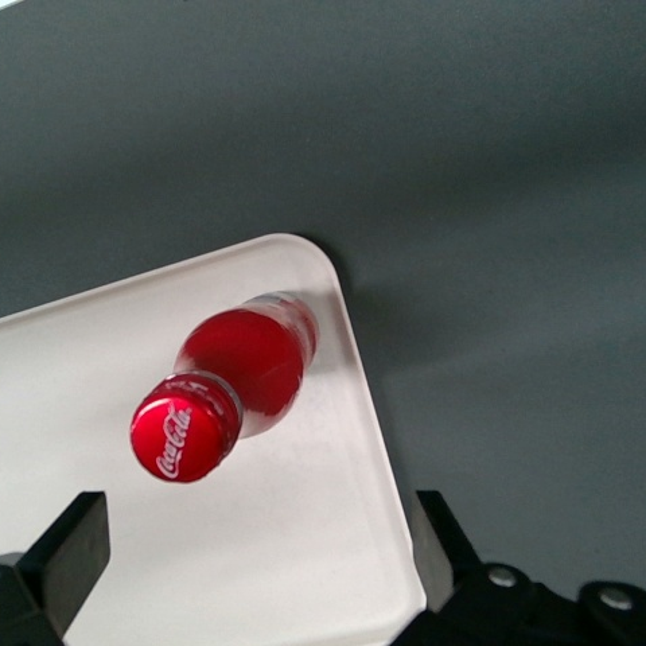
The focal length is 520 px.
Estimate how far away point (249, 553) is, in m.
0.335
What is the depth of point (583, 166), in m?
0.286
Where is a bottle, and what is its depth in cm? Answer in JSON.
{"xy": [244, 360], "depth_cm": 18.9}
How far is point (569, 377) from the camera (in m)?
0.301
